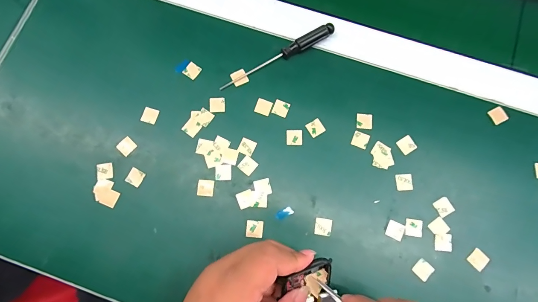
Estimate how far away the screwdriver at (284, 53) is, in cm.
31.5
